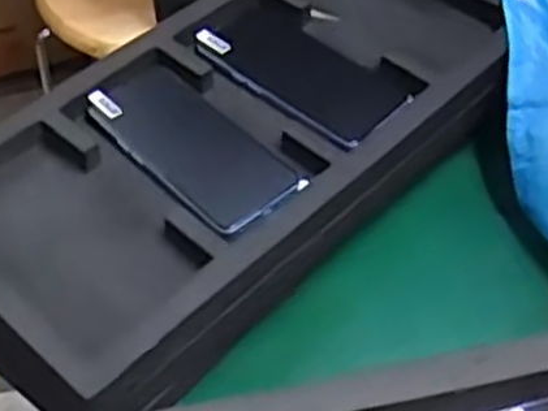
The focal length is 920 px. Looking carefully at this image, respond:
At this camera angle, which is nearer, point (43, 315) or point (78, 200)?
point (43, 315)

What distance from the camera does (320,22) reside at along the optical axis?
778 mm

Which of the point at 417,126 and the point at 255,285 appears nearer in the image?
the point at 255,285

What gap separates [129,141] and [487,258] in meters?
0.288

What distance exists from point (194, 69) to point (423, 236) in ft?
0.726

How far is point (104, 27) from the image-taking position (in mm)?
985

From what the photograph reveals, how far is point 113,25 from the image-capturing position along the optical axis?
98.9cm

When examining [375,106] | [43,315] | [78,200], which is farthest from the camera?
[375,106]

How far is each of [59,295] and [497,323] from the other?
1.047ft

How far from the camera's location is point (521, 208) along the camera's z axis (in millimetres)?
727

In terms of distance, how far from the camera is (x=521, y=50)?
742 mm

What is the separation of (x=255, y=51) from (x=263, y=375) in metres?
0.264

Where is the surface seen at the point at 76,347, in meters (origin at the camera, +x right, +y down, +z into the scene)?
(-0.119, 0.085, 0.552)

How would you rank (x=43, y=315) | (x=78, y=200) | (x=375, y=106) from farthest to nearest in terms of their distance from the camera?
(x=375, y=106), (x=78, y=200), (x=43, y=315)

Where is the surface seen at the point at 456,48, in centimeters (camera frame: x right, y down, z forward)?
(14.7, -12.7, 74.7)

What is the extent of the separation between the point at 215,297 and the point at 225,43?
253 mm

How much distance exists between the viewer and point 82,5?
1.005 meters

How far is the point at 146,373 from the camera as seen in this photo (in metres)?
0.552

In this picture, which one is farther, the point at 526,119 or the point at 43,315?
the point at 526,119

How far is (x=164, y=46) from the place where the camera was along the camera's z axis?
2.421ft

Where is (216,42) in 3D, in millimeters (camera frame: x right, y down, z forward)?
(-47, -134, 749)

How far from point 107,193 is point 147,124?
0.068 meters

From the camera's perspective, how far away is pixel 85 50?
96.9 cm
